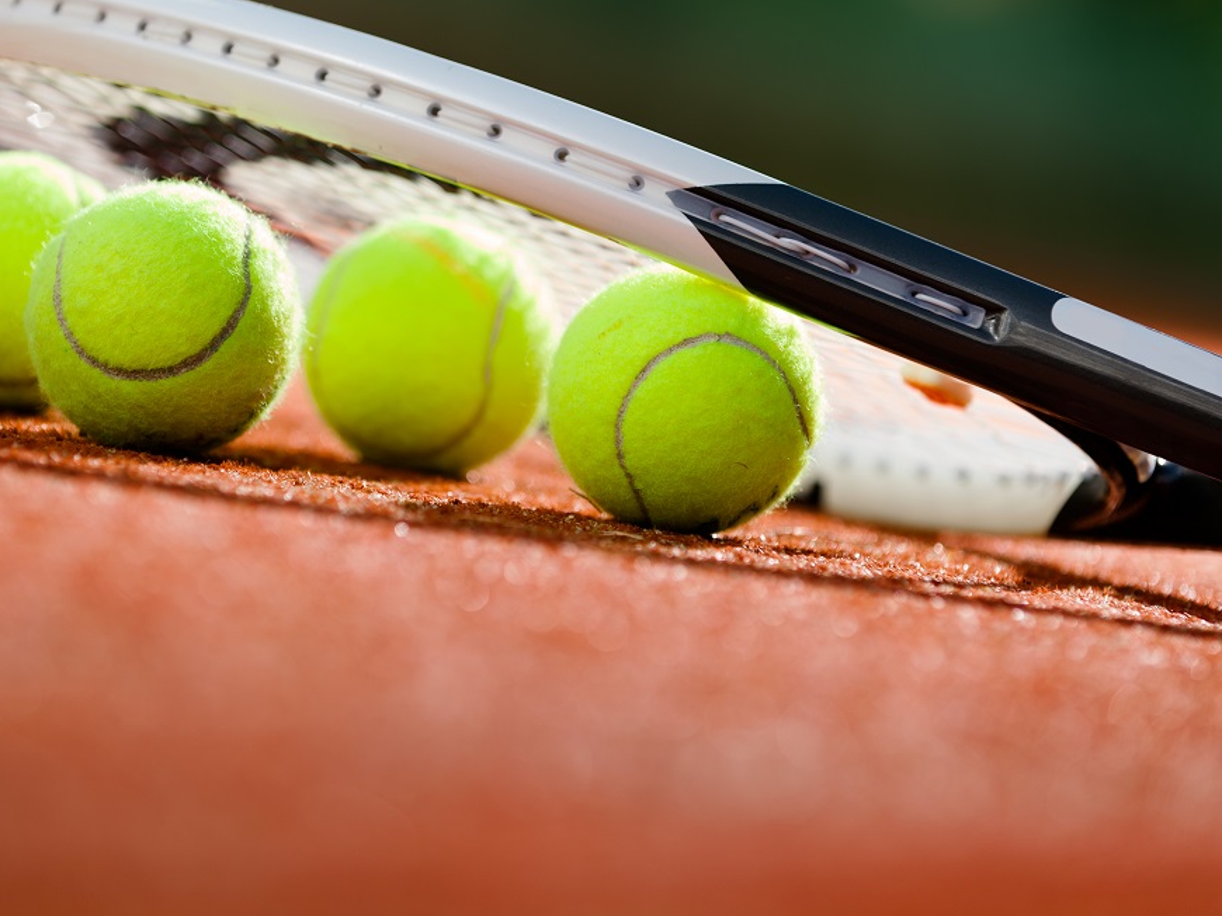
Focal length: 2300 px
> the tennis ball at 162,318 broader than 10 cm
no
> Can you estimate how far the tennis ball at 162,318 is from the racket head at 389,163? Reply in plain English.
I'd say 7.0 cm.
